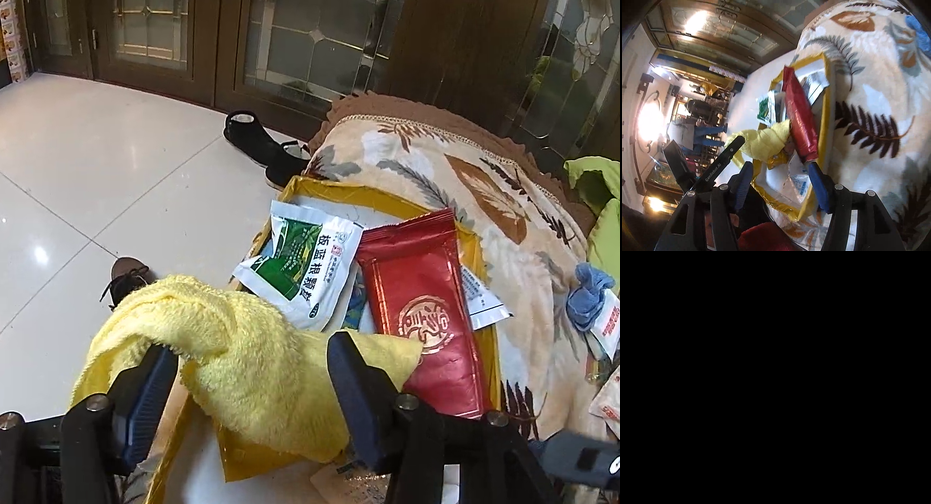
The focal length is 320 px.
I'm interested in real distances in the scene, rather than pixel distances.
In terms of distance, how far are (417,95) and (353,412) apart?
1.056m

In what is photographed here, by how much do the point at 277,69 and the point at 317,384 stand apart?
116.7 cm

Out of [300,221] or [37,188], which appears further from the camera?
[37,188]

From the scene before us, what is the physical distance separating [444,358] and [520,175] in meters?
0.467

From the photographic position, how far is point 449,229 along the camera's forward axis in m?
0.223

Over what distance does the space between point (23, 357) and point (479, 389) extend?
0.761 meters

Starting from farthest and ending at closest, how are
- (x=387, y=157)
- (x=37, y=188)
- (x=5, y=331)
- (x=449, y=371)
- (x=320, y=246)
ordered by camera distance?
(x=37, y=188) > (x=5, y=331) > (x=387, y=157) > (x=320, y=246) > (x=449, y=371)

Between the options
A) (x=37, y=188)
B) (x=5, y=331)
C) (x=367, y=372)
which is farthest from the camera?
(x=37, y=188)

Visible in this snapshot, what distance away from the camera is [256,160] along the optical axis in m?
1.001

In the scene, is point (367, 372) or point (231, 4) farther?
point (231, 4)

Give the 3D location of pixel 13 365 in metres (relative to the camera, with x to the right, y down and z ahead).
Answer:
(-0.600, 0.243, 0.429)

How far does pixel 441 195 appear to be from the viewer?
0.371m

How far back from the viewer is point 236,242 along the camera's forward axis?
79.6cm

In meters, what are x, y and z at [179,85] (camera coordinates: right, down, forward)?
(-0.535, -0.734, 1.189)

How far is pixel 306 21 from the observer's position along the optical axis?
0.884 meters

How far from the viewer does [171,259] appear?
0.714m

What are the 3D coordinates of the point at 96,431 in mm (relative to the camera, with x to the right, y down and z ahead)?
(-48, 43, 55)

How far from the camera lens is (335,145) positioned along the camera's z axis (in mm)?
414

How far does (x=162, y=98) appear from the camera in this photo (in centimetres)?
121.4

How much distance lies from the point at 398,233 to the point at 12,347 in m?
0.756

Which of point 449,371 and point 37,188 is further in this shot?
point 37,188

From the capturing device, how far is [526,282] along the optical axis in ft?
1.027

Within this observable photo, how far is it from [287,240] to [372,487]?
0.169 meters
